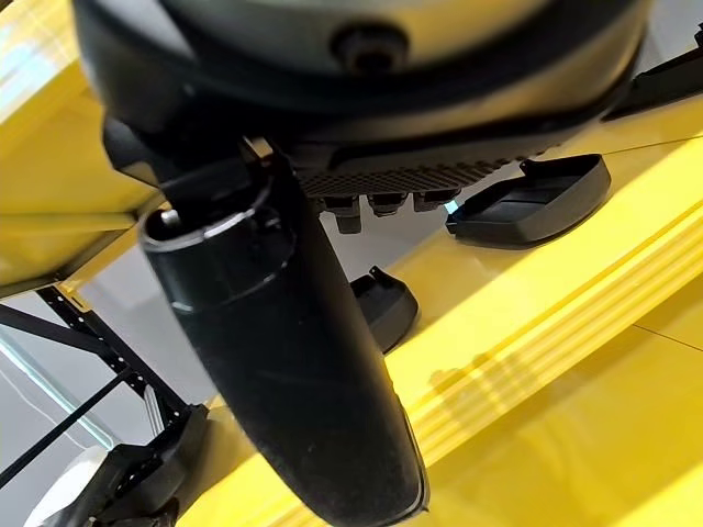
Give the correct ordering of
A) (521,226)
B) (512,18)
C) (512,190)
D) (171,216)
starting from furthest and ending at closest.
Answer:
(512,190)
(521,226)
(171,216)
(512,18)

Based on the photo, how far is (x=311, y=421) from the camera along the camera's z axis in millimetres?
74

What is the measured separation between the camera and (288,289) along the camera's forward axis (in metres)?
0.07

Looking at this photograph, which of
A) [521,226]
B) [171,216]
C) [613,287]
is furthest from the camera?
[521,226]

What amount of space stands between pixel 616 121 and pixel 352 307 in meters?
0.70

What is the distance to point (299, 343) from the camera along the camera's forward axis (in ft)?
0.22

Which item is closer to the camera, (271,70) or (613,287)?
(271,70)

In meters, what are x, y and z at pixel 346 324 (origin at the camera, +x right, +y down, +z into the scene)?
(-0.001, 0.011, 0.073)

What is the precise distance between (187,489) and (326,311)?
1.618 ft

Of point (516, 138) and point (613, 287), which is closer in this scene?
point (516, 138)

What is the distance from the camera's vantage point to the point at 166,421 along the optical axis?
27.70 inches

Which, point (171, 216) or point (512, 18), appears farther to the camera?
point (171, 216)

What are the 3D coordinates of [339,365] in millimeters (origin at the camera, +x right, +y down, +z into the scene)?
(-2, 20, 72)

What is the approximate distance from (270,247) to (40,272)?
757 mm

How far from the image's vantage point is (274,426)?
74 mm

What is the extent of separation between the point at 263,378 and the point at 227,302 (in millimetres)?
18

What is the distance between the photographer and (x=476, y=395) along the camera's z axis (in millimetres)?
276

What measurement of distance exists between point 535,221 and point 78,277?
2.560 ft

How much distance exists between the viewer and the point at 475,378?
0.28 m

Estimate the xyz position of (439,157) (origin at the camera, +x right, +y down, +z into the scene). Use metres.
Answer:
(0.017, -0.022, 0.063)

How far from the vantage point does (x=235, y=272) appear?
0.06 m

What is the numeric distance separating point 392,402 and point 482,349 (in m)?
0.23

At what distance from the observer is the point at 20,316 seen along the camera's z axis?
54.6cm
